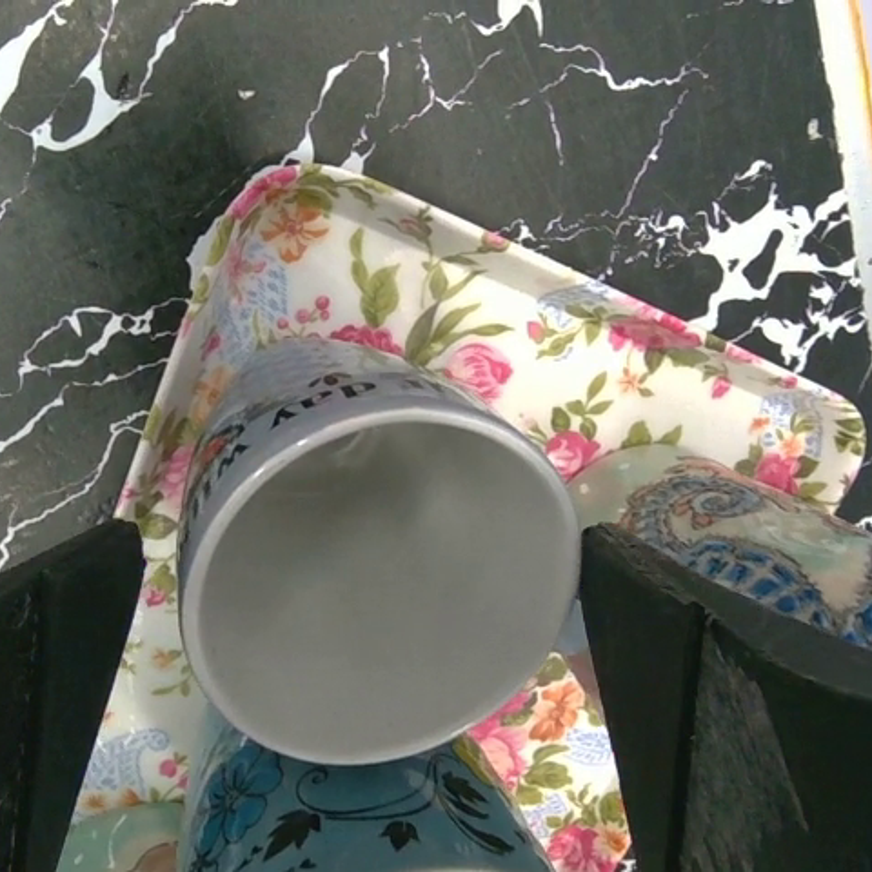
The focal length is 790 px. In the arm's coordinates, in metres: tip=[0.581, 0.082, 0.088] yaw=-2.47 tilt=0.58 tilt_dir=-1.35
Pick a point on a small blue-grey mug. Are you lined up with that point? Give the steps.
Small blue-grey mug: pixel (378, 582)
Where the gripper would land: (327, 487)
Offset right in the picture ≈ 0.006 m
Offset up in the picture ≈ -0.012 m
Picture right, in the arm's axes = (cos(yaw), sin(yaw)) = (cos(-2.47), sin(-2.47)) = (-0.783, -0.622)
Picture up, in the arm's axes = (-sin(yaw), cos(yaw)) = (0.622, -0.783)
Move = offset right · picture right + offset up · picture up = 0.006 · (-0.783, -0.622) + (-0.012) · (0.622, -0.783) = (-0.012, 0.006) m
New position = tip + move = (0.581, 0.082) + (-0.012, 0.006) = (0.569, 0.088) m
Length of the move = √((-0.012)² + 0.006²) = 0.013 m
Lined up (within 0.02 m)? 0.013 < 0.02, so yes
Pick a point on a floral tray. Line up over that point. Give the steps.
Floral tray: pixel (714, 382)
Where the gripper would land: (327, 487)
Offset right in the picture ≈ 0.129 m
Offset up in the picture ≈ 0.002 m
Picture right, in the arm's axes = (cos(yaw), sin(yaw)) = (cos(-2.47), sin(-2.47)) = (-0.783, -0.622)
Picture up, in the arm's axes = (-sin(yaw), cos(yaw)) = (0.622, -0.783)
Move = offset right · picture right + offset up · picture up = 0.129 · (-0.783, -0.622) + 0.002 · (0.622, -0.783) = (-0.100, -0.082) m
New position = tip + move = (0.581, 0.082) + (-0.100, -0.082) = (0.481, 0.000) m
Length of the move = √((-0.100)² + (-0.082)²) = 0.129 m
Already lined up (within 0.02 m)? 0.129 ≥ 0.02, so no
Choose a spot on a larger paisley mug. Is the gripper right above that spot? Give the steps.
Larger paisley mug: pixel (805, 564)
Where the gripper would land: (327, 487)
Offset right in the picture ≈ 0.094 m
Offset up in the picture ≈ -0.013 m
Picture right, in the arm's axes = (cos(yaw), sin(yaw)) = (cos(-2.47), sin(-2.47)) = (-0.783, -0.622)
Picture up, in the arm's axes = (-sin(yaw), cos(yaw)) = (0.622, -0.783)
Move = offset right · picture right + offset up · picture up = 0.094 · (-0.783, -0.622) + (-0.013) · (0.622, -0.783) = (-0.082, -0.048) m
New position = tip + move = (0.581, 0.082) + (-0.082, -0.048) = (0.499, 0.034) m
Length of the move = √((-0.082)² + (-0.048)²) = 0.095 m
Lined up (within 0.02 m)? 0.095 ≥ 0.02, so no
